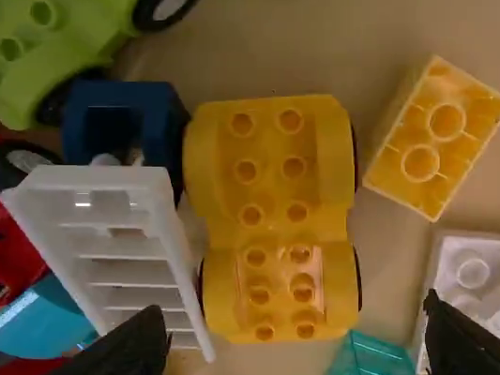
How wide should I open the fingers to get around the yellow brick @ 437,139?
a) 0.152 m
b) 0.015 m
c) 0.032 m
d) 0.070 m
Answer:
c)
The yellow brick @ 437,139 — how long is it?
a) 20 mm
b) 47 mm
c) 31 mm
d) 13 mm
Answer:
b)
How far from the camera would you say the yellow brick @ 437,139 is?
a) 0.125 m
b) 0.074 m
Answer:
a)
